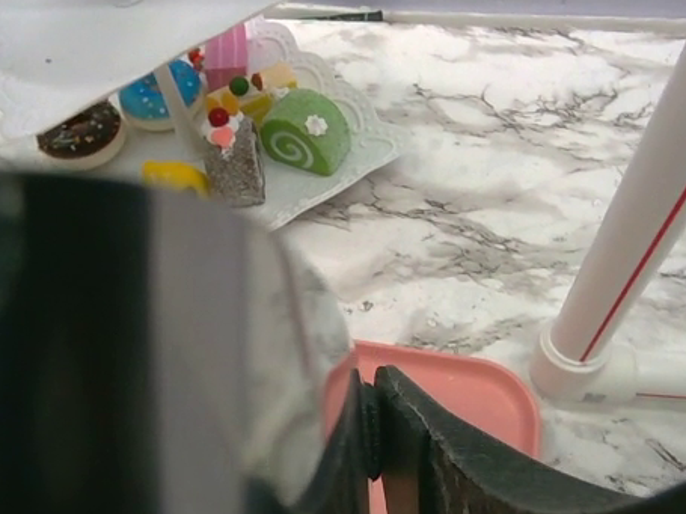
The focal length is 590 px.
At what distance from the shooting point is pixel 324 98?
1.363ft

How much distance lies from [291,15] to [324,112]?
0.202m

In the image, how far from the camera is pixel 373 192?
426 mm

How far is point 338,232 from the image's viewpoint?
40.7 centimetres

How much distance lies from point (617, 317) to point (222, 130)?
264 millimetres

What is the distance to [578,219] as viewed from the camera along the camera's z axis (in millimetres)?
398

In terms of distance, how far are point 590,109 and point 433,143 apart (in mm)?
117

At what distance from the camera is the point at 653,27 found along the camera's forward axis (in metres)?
0.504

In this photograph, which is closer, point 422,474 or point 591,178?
point 422,474

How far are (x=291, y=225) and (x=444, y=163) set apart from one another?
118 mm

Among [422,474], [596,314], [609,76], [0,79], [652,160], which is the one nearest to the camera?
[422,474]

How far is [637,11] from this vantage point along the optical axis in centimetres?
51.7

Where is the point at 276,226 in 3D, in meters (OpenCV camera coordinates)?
(-0.046, -0.020, 0.408)

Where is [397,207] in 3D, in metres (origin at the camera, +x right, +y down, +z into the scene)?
(0.037, -0.034, 0.416)

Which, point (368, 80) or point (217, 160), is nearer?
point (217, 160)

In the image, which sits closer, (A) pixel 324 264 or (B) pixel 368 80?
(A) pixel 324 264

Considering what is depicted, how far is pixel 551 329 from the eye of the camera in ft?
0.972

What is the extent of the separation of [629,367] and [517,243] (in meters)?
0.112

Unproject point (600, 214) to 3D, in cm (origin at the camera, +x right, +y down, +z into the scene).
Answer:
(16.6, -2.7, 39.9)

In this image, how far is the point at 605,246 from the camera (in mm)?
228

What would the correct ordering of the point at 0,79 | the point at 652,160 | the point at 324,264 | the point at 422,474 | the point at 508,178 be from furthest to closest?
the point at 508,178 → the point at 324,264 → the point at 0,79 → the point at 652,160 → the point at 422,474

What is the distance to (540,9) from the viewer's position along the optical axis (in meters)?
0.530

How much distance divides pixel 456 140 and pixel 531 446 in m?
0.233
